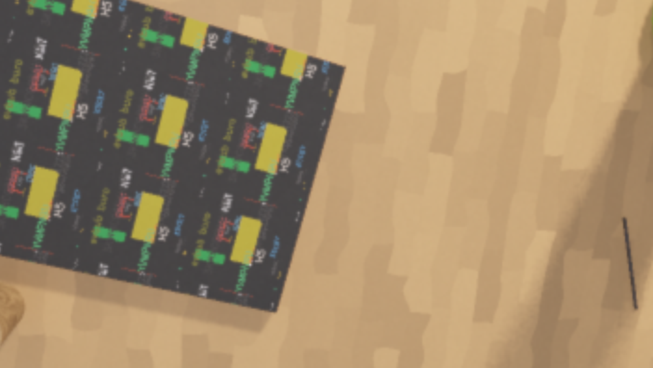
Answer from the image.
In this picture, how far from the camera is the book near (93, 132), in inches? Approximately 17.5 in
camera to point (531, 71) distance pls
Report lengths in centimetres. Approximately 48.4 cm
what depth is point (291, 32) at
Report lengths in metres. Approximately 0.460 m
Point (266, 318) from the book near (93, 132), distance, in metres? Approximately 0.159 m
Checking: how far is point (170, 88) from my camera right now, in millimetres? Approximately 445 mm
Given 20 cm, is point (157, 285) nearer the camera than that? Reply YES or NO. NO
